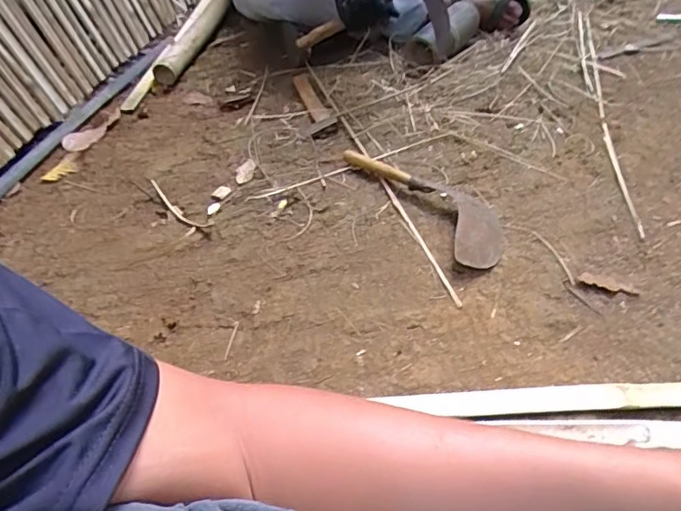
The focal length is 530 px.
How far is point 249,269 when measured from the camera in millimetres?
909

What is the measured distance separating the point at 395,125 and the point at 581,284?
1.740 feet

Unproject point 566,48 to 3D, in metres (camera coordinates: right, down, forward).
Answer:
(0.578, -0.530, 1.366)

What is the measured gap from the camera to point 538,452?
0.833 ft

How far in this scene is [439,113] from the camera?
122.6cm

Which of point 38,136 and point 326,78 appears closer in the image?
point 38,136

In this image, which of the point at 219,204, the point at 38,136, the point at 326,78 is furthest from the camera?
the point at 326,78

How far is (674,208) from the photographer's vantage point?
3.153 ft

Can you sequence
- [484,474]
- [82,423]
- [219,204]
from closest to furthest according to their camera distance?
[82,423] < [484,474] < [219,204]

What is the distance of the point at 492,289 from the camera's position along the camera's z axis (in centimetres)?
84.8

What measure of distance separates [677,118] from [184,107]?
3.677ft

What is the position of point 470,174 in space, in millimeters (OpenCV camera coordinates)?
(258, -161, 1055)

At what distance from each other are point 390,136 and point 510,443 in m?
0.96

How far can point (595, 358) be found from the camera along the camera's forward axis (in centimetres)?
76.1

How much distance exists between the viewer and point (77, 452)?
0.21m

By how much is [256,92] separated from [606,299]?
917 millimetres

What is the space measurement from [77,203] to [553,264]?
0.90 meters

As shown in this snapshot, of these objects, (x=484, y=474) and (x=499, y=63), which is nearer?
(x=484, y=474)

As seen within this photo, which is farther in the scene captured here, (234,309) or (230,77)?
(230,77)

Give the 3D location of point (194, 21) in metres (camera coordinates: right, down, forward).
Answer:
(-0.420, -0.672, 1.536)

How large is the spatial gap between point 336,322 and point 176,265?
1.010ft

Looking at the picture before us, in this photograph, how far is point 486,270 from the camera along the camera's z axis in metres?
0.87

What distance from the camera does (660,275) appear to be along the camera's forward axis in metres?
0.86
